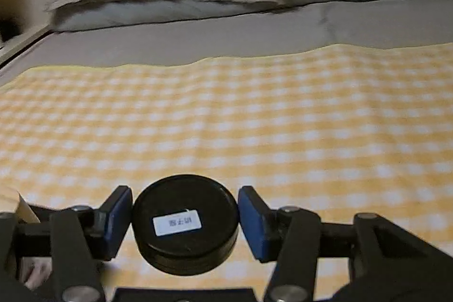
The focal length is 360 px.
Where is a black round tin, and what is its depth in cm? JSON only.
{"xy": [186, 226], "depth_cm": 12.3}
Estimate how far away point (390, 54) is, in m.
0.571
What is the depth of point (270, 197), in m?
0.356
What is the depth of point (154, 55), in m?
0.784
